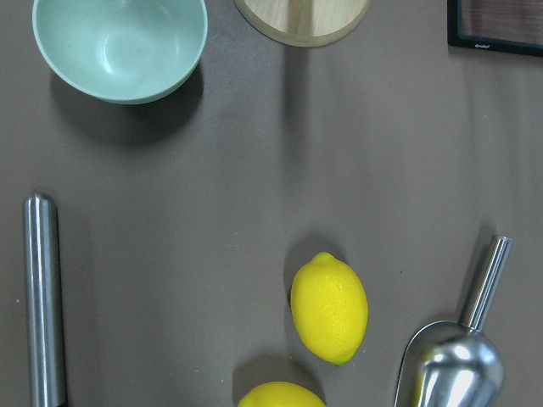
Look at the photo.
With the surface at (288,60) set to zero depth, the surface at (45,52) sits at -3.4 inches.
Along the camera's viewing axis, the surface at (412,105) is 15.9 inches out.
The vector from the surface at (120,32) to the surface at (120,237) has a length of 7.5 inches.
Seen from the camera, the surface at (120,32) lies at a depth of 14.3 inches.
